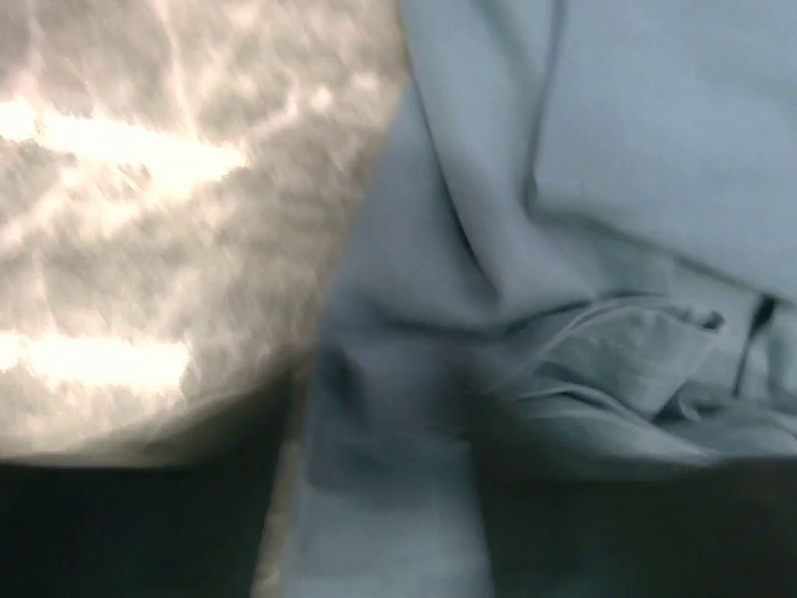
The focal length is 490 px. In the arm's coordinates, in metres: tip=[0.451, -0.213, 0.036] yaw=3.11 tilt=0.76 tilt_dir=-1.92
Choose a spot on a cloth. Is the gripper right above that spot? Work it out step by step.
Cloth: at (604, 336)
Spot straight below the gripper: (372, 353)
Offset right in the picture: about 0.079 m
Offset up in the picture: about 0.003 m
Picture right, in the arm's axes = (cos(yaw), sin(yaw)) = (cos(3.11), sin(3.11)) = (-1.000, 0.032)
Picture up, in the arm's axes = (-sin(yaw), cos(yaw)) = (-0.032, -1.000)
Move = offset right * picture right + offset up * picture up = 0.079 * (-1.000, 0.032) + 0.003 * (-0.032, -1.000) = (-0.079, 0.000) m
Goal = tip + move = (0.451, -0.213) + (-0.079, 0.000) = (0.372, -0.213) m
Length of the move = sqrt((-0.079)^2 + 0.000^2) = 0.079 m
Lined up (within 0.02 m)? 0.079 >= 0.02, so no
